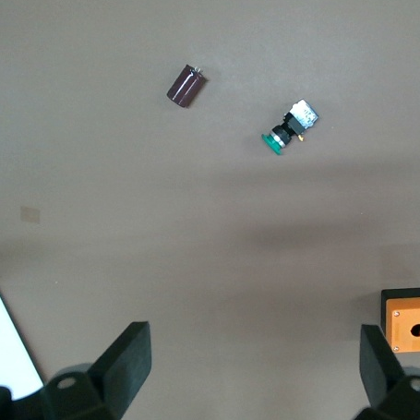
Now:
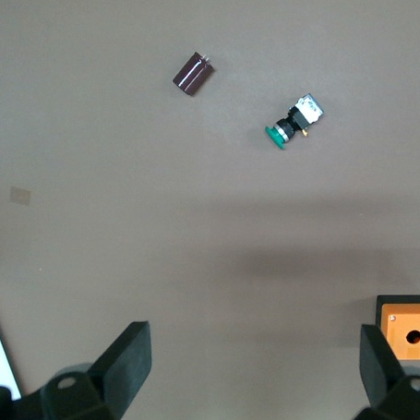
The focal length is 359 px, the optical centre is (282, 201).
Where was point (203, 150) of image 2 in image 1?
[202, 160]
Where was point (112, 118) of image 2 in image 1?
[110, 134]
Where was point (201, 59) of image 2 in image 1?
[193, 71]
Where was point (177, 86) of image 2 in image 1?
[171, 99]
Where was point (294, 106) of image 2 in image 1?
[288, 112]
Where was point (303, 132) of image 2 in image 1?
[299, 137]
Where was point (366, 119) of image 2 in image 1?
[361, 119]
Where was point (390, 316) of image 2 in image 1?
[394, 311]
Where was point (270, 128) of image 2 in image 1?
[266, 136]
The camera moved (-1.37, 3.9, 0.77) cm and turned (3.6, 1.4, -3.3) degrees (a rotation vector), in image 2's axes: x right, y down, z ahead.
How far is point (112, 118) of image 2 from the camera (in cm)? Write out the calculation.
Match in image 1: (110, 134)
Lens distortion: small
Corrected for the turn = (110, 134) rotated by (-3.6, -1.4, 3.3) degrees = (105, 146)
Disparity in y = 146 - 118 = 28 px
Pixels from centre = 146 - 201 = -55 px
Depth = (focal length * move down - pixels from centre * move ahead) / disparity = (359 * 3.9 - (-55) * 0.77) / 28 = (1400.1 - (-42.35)) / 28 = 1442.45 / 28 = 51.5 cm
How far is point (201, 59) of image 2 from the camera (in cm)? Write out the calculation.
Match in image 1: (193, 71)
Lens distortion: small
Corrected for the turn = (193, 71) rotated by (-3.6, -1.4, 3.3) degrees = (192, 90)
Disparity in y = 90 - 59 = 31 px
Pixels from centre = 90 - 201 = -111 px
Depth = (focal length * move down - pixels from centre * move ahead) / disparity = (359 * 3.9 - (-111) * 0.77) / 31 = (1400.1 - (-85.47)) / 31 = 1485.57 / 31 = 47.9 cm
